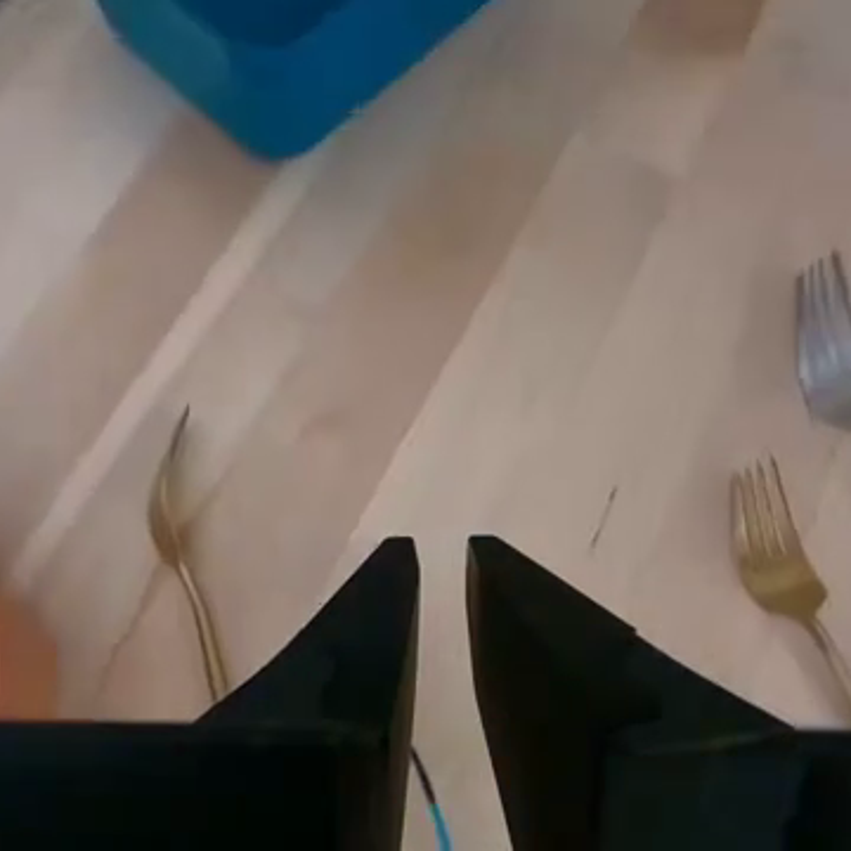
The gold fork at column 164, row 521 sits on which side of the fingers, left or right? left
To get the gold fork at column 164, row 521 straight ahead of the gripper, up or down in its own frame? Down.
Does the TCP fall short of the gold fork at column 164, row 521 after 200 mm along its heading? No.
